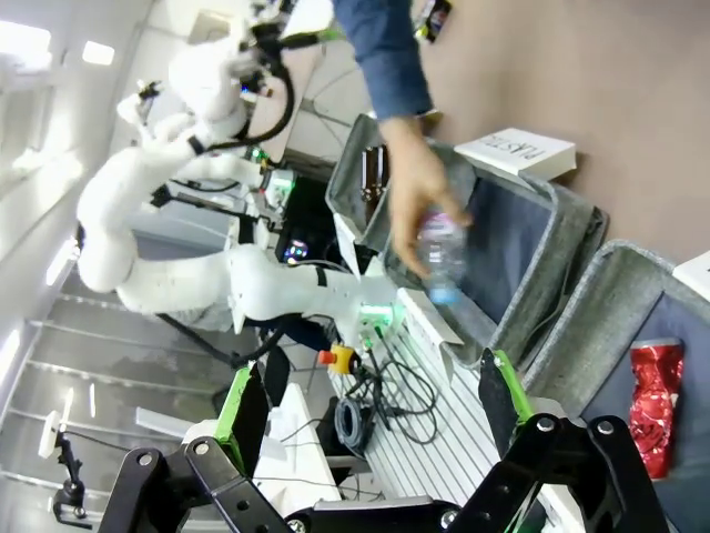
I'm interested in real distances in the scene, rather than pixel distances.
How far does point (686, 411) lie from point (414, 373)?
0.576 m

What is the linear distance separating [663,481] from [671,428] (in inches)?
2.06

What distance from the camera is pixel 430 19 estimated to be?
728 mm

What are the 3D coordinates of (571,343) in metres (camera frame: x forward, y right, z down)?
(0.319, 0.198, 0.058)

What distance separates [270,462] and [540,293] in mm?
850

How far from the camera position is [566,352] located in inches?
12.69

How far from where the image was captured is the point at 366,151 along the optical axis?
2.589 ft

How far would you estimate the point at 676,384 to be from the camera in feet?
0.808

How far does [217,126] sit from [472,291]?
0.545 metres

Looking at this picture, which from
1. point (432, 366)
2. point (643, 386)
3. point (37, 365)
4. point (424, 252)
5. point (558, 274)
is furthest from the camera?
point (37, 365)

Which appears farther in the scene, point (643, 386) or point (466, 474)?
point (466, 474)

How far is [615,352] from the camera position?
12.43 inches

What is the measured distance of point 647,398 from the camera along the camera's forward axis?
25.7 centimetres

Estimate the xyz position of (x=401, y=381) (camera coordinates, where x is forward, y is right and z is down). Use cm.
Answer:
(83.0, 11.2, 21.6)

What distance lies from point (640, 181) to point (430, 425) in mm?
557

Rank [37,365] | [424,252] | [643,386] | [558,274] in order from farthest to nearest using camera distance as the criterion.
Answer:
[37,365], [424,252], [558,274], [643,386]

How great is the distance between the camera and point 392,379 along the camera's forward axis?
86.1 cm

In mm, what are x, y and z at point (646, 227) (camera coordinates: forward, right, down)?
(327, 299, -52)

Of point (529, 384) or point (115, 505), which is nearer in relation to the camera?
point (115, 505)

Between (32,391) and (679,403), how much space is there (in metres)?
3.771

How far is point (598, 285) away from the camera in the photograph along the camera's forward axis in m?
0.292

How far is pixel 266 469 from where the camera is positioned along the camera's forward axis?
96.3 centimetres

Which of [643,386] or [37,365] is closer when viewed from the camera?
[643,386]
